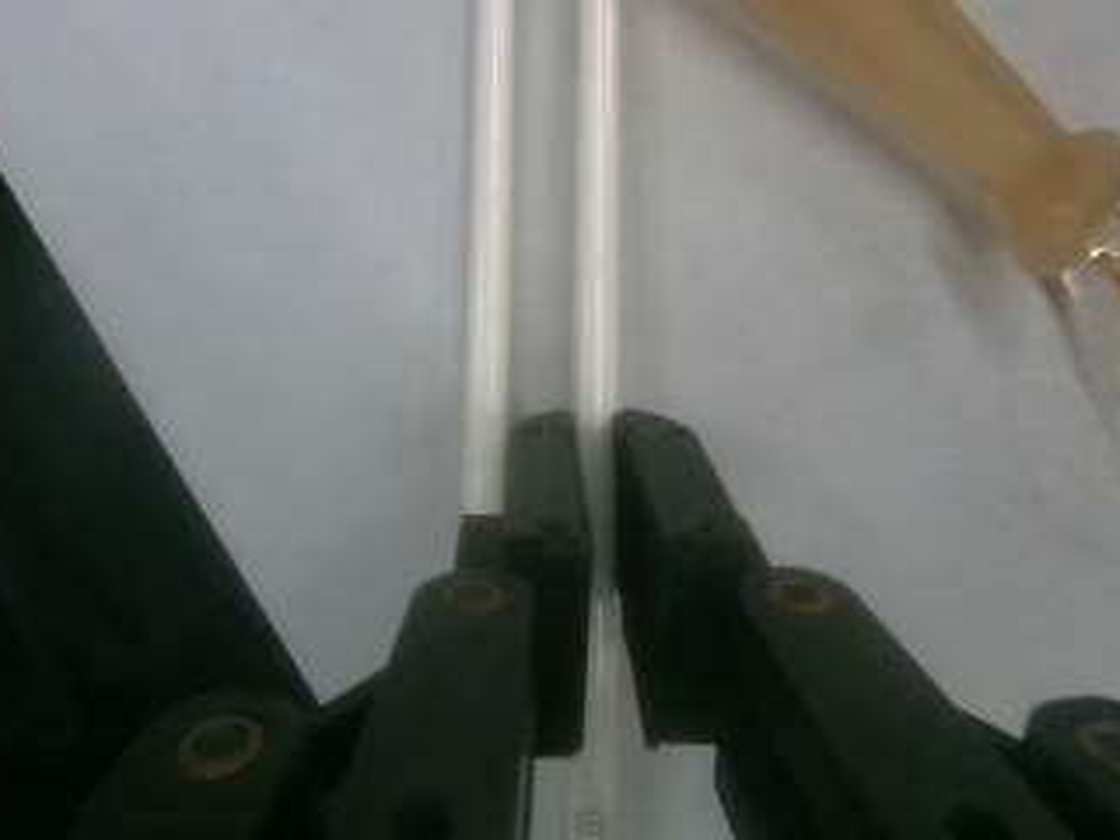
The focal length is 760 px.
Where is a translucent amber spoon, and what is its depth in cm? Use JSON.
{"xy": [901, 47], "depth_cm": 10.5}
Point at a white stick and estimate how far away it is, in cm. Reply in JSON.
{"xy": [488, 225], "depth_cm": 11.5}
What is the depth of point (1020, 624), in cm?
11.8
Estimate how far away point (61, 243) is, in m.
0.118
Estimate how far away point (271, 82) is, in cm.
11.5
